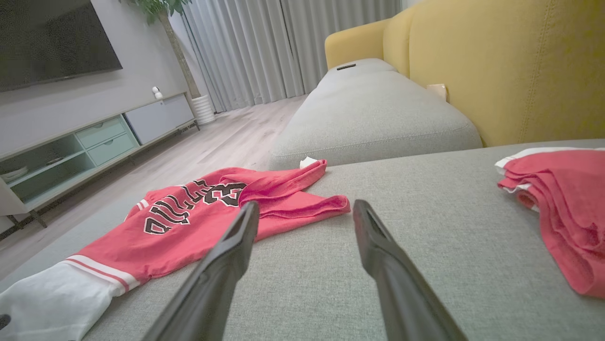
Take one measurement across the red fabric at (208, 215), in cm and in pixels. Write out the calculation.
Real size ≈ 31.8 cm
Endpoints: (89, 257), (321, 176)
Size in the image = √((321 - 89)² + (257 - 176)²) = 246 px
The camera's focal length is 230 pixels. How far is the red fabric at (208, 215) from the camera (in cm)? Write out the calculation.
Distance from the camera = focal length × real size / size in the image = 230 × 31.8 / 246 = 29.7 cm
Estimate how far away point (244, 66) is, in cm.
358.6
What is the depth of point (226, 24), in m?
3.330
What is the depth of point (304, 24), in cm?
316.1
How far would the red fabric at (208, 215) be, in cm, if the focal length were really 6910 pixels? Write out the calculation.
Distance from the camera = focal length × real size / size in the image = 6910 × 31.8 / 246 = 893.2 cm
